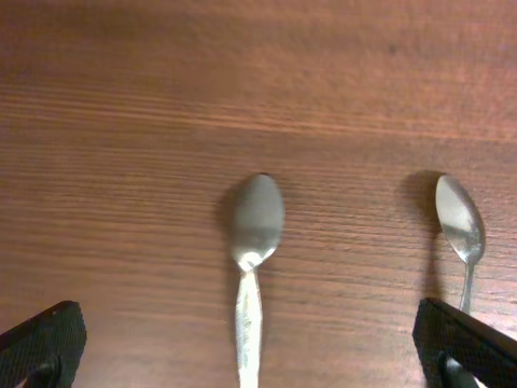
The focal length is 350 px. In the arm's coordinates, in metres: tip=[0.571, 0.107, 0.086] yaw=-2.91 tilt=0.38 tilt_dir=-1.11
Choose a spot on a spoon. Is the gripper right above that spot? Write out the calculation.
Spoon: pixel (259, 213)
Going straight down, the gripper lands at: (265, 249)
Offset right in the image ≈ -0.003 m
Offset up in the image ≈ 0.017 m
Image right, in the arm's axes = (cos(yaw), sin(yaw)) = (cos(-2.91), sin(-2.91)) = (-0.973, -0.230)
Image up, in the arm's axes = (-sin(yaw), cos(yaw)) = (0.230, -0.973)
Move = offset right × image right + offset up × image up = -0.003 × (-0.973, -0.230) + 0.017 × (0.230, -0.973) = (0.007, -0.016) m
Goal = tip + move = (0.571, 0.107) + (0.007, -0.016) = (0.578, 0.091) m
Length of the move = √(0.007² + (-0.016)²) = 0.017 m
Lined up (within 0.02 m)? 0.017 < 0.02, so yes
